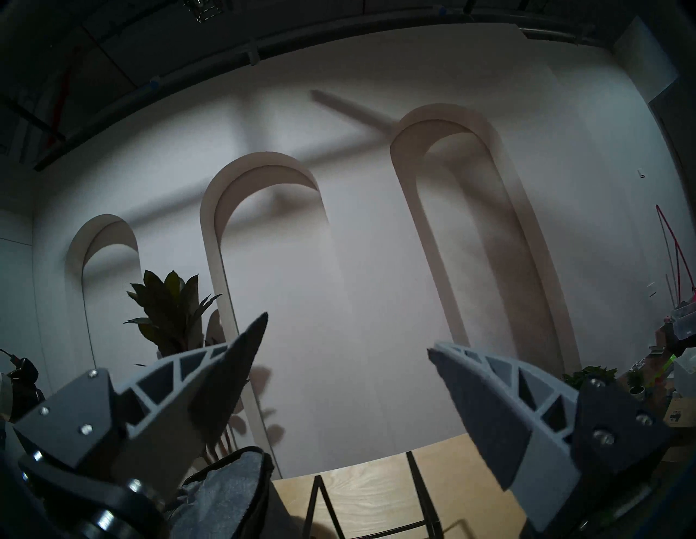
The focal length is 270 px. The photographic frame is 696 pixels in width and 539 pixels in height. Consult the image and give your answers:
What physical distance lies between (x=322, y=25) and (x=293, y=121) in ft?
3.147

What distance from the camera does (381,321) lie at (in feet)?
5.008

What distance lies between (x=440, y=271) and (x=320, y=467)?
1.518 m

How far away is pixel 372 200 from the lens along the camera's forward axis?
1.621 meters

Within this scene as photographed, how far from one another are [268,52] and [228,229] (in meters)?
1.450

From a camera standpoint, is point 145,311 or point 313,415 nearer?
point 145,311

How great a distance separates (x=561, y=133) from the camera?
1.644 m

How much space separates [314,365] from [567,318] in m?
1.649

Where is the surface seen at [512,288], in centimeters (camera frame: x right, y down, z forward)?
(113.7, 13.4, 169.6)

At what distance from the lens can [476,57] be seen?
1753 millimetres

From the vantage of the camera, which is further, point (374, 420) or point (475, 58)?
point (475, 58)

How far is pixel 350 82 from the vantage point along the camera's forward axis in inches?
68.63

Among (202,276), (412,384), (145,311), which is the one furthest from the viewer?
(202,276)

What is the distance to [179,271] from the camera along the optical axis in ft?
5.244

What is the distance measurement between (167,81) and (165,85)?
0.137ft

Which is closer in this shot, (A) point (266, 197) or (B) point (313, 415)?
(B) point (313, 415)

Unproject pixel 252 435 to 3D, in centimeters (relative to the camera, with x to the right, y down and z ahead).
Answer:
(-54.6, 99.2, 146.6)

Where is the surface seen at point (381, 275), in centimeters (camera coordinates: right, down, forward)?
(22.2, 4.3, 156.0)

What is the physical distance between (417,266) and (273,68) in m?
1.778

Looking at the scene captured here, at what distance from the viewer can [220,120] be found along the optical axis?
1.741 m

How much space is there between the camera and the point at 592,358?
142.2cm

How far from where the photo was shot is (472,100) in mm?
1697

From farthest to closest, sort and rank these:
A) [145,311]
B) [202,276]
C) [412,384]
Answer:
1. [202,276]
2. [412,384]
3. [145,311]
